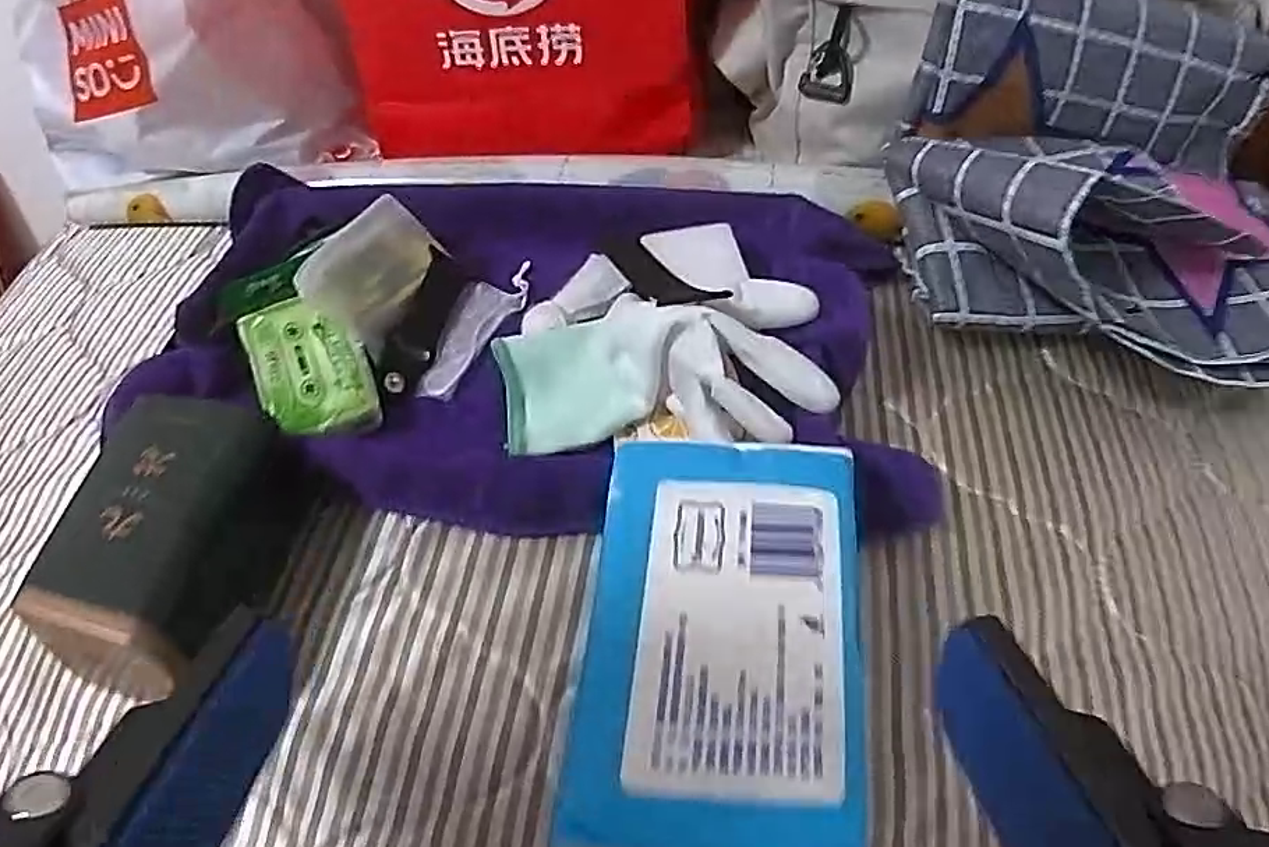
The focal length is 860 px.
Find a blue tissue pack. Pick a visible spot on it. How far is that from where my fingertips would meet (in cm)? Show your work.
Where the fingertips would meet: pixel (625, 623), depth ≈ 12.9 cm
Blue tissue pack: pixel (727, 666), depth ≈ 25.0 cm
Ahead = object depth - fingertip depth = 25.0 - 12.9 = 12.1 cm
Right of the fingertips ≈ 3.2 cm
Down from the fingertips ≈ 4.8 cm
Straight-line distance = √(ahead² + right² + down²) = √(12.1² + 3.2² + 4.8²) = 13.4 cm
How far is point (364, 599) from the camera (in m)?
0.342
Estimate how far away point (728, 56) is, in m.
0.523
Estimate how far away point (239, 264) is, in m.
0.468
